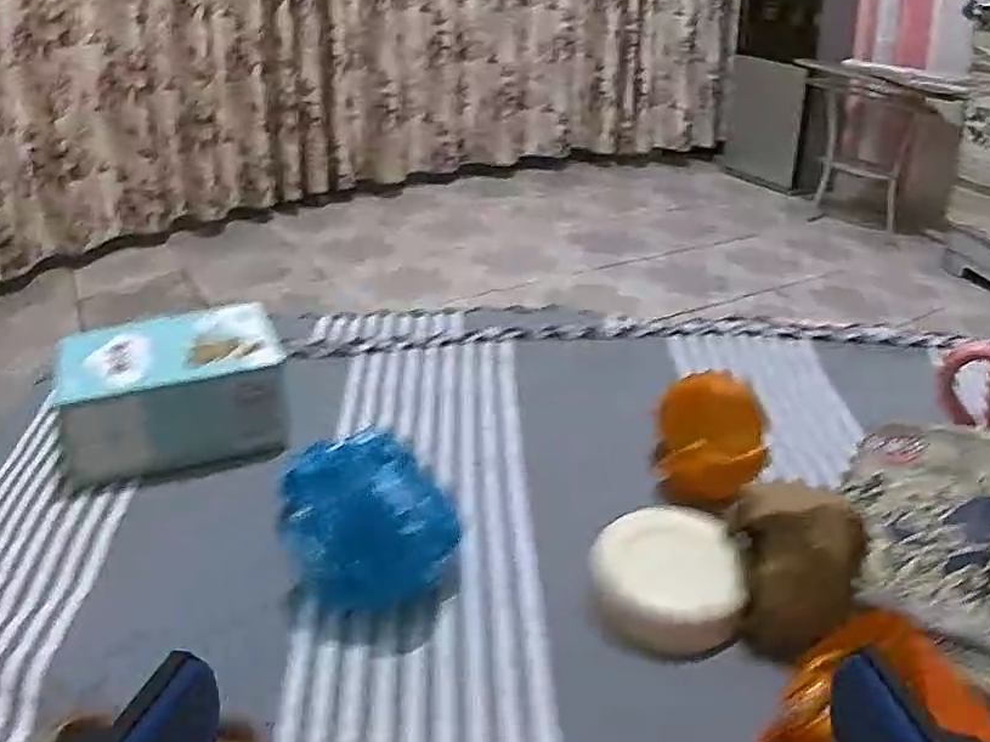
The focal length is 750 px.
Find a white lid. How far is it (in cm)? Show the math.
Pixel: (667, 582)
Edges: (590, 594), (744, 574)
Size in the image = √((744 − 590)² + (594 − 574)²) = 155 px
True size ≈ 5.5 cm
Depth = focal length × true size ÷ size in the image = 750 × 5.5 ÷ 155 = 26.6 cm
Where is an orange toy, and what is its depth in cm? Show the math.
Pixel: (710, 436)
Edges: (657, 441), (767, 441)
Size in the image = 767 − 657 = 110 px
True size ≈ 4.8 cm
Depth = focal length × true size ÷ size in the image = 750 × 4.8 ÷ 110 = 32.7 cm
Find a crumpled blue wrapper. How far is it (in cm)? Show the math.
Pixel: (369, 524)
Edges: (291, 555), (440, 486)
Size in the image = √((440 − 291)² + (555 − 486)²) = 164 px
True size ≈ 5.7 cm
Depth = focal length × true size ÷ size in the image = 750 × 5.7 ÷ 164 = 26.1 cm
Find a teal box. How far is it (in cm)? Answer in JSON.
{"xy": [169, 394], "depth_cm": 29.8}
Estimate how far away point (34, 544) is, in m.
0.268
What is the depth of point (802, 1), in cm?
226.4
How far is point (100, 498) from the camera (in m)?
0.297
